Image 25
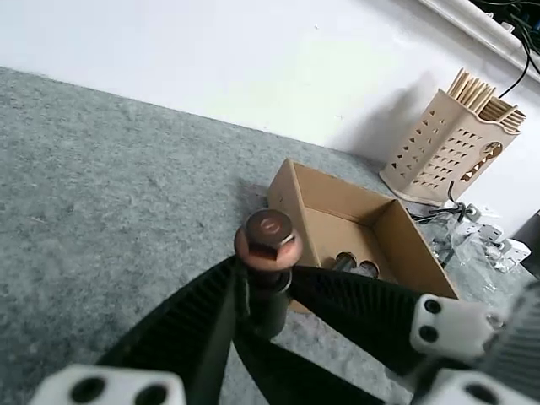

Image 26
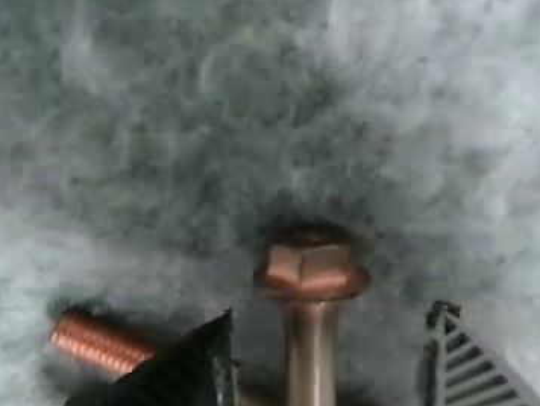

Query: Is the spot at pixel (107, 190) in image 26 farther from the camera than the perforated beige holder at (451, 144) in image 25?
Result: Nope.
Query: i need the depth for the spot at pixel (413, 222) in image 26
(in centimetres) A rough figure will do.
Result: 13 cm.
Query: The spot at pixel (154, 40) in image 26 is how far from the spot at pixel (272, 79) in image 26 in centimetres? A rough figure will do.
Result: 2 cm.
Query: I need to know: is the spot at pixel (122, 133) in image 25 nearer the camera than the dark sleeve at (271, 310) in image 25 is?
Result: Nope.
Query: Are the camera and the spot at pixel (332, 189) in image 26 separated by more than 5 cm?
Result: Yep.
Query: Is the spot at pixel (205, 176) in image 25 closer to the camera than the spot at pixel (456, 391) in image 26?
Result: Nope.
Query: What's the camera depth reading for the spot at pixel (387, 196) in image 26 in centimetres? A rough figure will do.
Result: 13 cm.
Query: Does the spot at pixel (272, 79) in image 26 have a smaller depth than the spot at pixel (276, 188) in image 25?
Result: Yep.
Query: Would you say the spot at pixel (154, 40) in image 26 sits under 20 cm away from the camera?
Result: Yep.
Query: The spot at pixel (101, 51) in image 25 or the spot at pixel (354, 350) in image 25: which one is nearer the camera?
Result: The spot at pixel (354, 350) in image 25.
